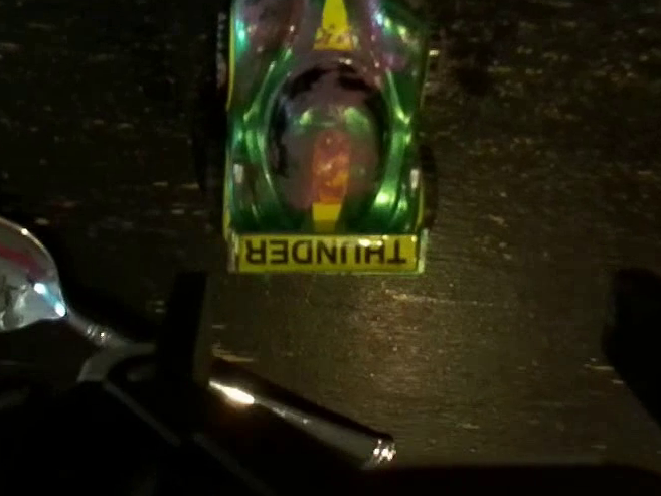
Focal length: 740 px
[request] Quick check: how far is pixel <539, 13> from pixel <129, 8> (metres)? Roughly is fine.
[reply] ~0.12 m.
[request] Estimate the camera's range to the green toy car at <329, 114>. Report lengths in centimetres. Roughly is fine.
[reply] ~16 cm.
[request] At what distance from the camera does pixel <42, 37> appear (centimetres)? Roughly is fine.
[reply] ~21 cm.
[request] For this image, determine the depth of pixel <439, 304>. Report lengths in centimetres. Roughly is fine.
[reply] ~25 cm.
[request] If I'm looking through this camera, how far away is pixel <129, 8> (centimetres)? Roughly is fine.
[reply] ~21 cm.
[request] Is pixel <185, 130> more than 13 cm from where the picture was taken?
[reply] Yes.
